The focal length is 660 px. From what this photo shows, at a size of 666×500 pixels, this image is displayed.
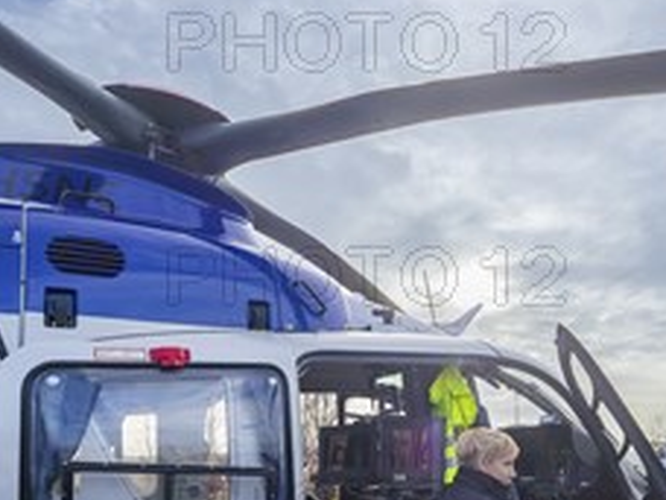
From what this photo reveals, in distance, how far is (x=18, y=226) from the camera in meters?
2.88

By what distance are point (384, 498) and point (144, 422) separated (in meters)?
2.38

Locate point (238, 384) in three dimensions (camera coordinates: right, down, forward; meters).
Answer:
(-0.39, 0.61, 2.97)

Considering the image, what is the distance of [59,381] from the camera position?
2.65 metres

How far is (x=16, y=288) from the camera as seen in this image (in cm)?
277

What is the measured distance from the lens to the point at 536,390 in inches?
169

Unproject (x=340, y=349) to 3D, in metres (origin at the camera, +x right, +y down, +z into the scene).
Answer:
(0.06, 0.51, 3.25)

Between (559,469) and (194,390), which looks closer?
(194,390)

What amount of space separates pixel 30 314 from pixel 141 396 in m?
0.50

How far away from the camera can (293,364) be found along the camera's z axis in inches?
121

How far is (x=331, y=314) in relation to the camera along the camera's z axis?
3.62m

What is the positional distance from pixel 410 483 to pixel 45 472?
8.56 ft

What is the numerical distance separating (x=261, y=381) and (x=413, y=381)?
2020mm

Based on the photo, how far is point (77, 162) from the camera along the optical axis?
11.8 ft

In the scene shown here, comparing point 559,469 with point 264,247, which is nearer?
point 264,247

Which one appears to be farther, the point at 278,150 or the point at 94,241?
the point at 278,150

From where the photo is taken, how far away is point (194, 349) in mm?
2929

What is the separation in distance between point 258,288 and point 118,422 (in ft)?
2.95

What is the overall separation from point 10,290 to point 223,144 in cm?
188

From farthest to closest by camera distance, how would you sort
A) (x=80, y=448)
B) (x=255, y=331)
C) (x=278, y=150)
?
(x=278, y=150) > (x=255, y=331) > (x=80, y=448)

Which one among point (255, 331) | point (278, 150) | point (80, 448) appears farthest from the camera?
point (278, 150)

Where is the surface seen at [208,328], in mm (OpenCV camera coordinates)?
(-516, 377, 3042)

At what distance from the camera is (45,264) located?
9.38ft
